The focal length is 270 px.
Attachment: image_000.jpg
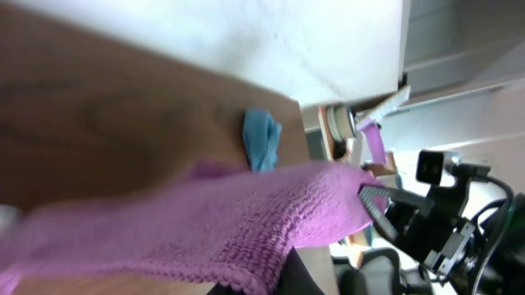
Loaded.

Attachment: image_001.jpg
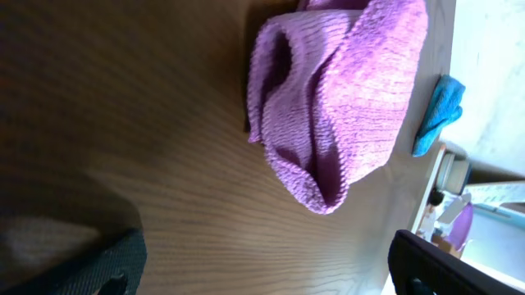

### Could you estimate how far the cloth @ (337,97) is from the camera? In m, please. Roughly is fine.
0.13 m

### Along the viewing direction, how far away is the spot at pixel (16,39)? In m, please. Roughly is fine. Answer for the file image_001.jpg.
0.06 m

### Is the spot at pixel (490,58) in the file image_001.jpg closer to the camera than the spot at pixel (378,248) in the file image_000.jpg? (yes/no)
yes

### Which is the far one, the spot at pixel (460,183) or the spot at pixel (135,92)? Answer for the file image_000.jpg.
the spot at pixel (135,92)

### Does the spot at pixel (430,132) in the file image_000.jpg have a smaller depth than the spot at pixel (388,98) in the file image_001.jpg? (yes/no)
no

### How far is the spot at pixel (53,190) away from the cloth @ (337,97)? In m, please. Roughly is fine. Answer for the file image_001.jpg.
0.12 m

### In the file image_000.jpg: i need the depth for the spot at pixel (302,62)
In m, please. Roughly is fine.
0.68 m

